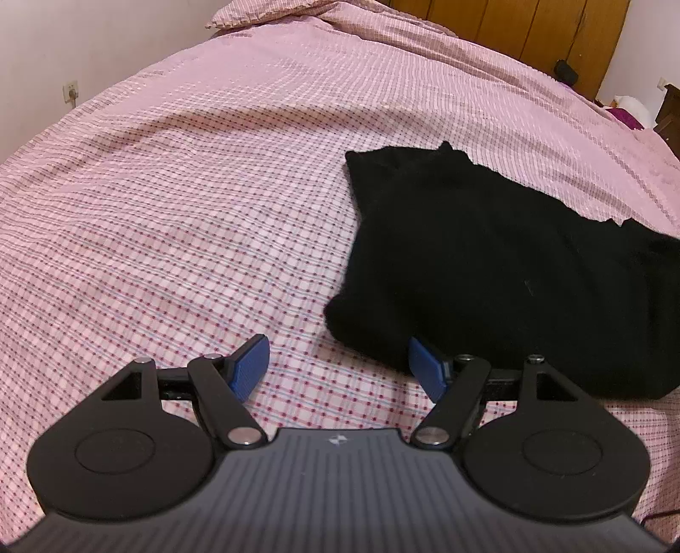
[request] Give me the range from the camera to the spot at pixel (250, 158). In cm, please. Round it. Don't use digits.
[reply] Twenty-eight centimetres.
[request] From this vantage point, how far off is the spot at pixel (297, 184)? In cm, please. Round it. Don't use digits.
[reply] Twenty-six centimetres.
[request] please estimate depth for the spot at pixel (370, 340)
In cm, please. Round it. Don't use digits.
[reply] Sixteen centimetres.
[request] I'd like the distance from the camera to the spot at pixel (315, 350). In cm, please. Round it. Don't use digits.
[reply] Seventeen centimetres.
